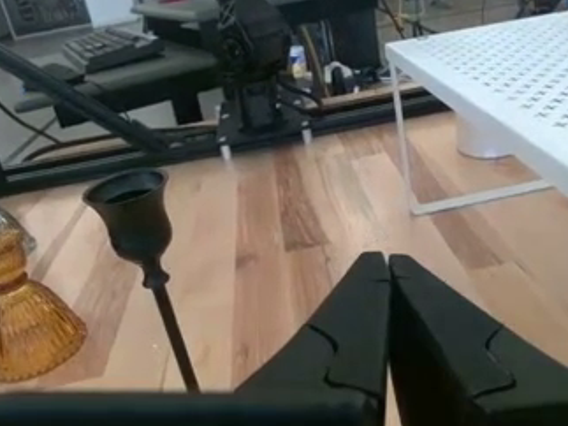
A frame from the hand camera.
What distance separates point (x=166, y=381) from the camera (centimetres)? about 37.4 cm
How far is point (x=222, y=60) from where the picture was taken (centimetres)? about 71.9 cm
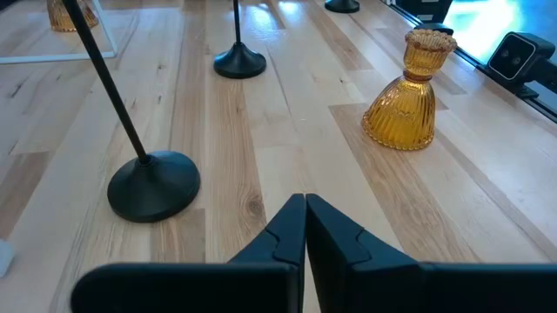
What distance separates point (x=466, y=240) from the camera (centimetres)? about 20.6 cm
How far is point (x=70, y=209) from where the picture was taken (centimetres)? about 21.7 cm
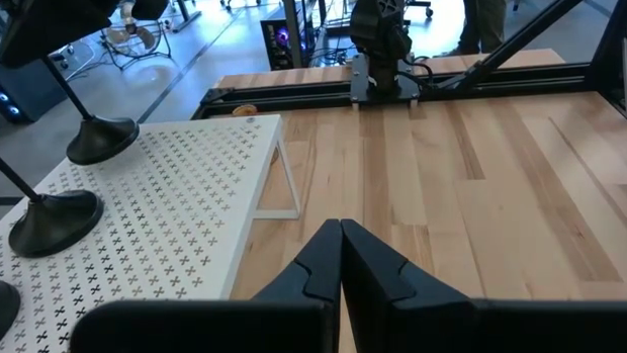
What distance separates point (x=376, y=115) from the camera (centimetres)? about 63.4 cm
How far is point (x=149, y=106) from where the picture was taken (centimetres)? about 282.9 cm
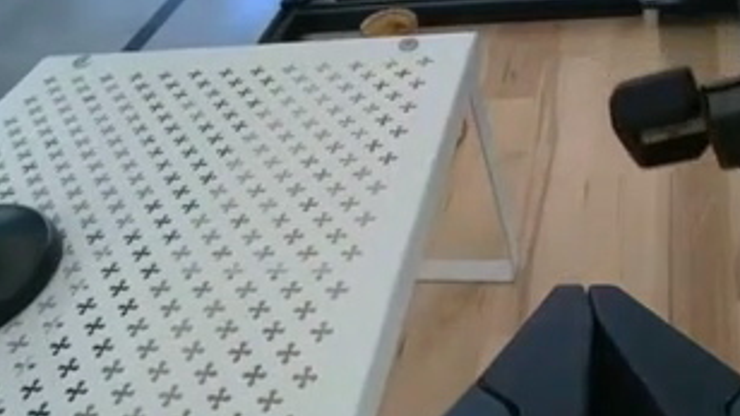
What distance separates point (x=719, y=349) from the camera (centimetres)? about 38.2 cm
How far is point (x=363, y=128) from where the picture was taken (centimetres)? about 32.7 cm
